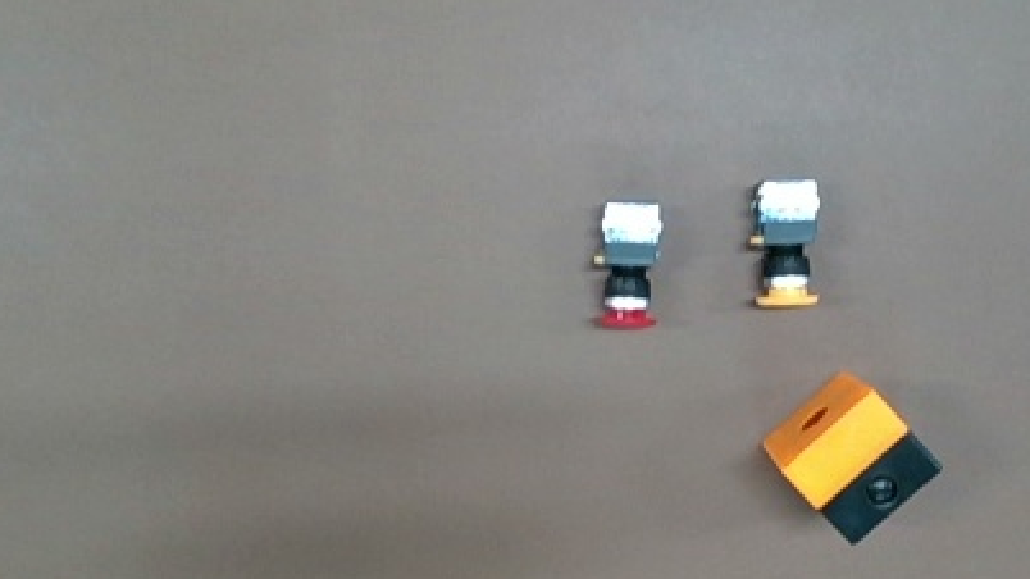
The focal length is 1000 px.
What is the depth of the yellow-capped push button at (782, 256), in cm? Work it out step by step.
Real size ≈ 7.8 cm
Edges: (781, 309), (785, 181)
Apparent size = sqrt((785 - 781)^2 + (309 - 181)^2) = 128 px
Distance = focal length * real size / apparent size = 1000 * 7.8 / 128 = 60.9 cm
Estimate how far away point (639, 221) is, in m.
0.607
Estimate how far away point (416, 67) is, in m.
0.623
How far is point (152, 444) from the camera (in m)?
0.665
